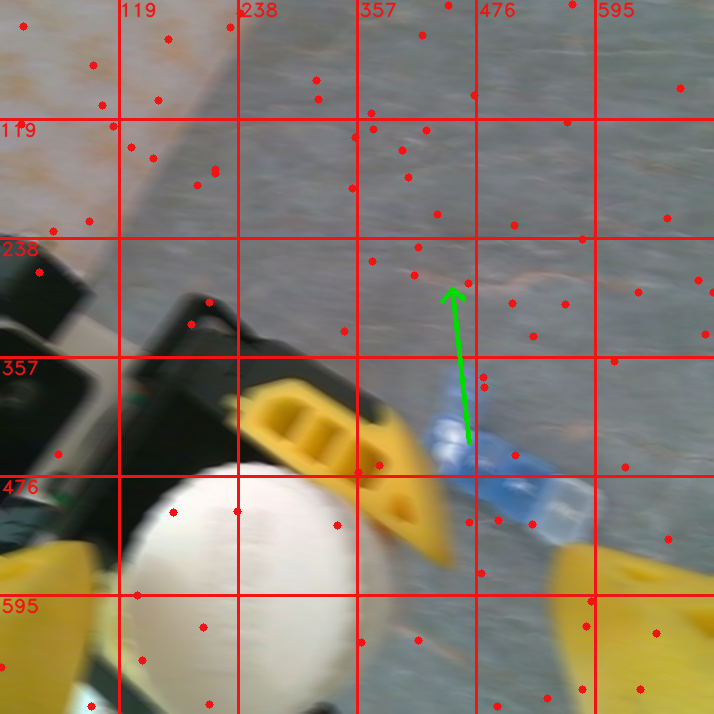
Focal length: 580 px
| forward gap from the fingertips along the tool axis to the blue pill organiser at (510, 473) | 22.6cm |
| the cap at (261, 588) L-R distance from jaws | left by 1.1cm |
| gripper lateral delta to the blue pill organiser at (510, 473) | right by 11.8cm |
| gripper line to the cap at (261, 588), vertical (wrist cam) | down by 0.5cm |
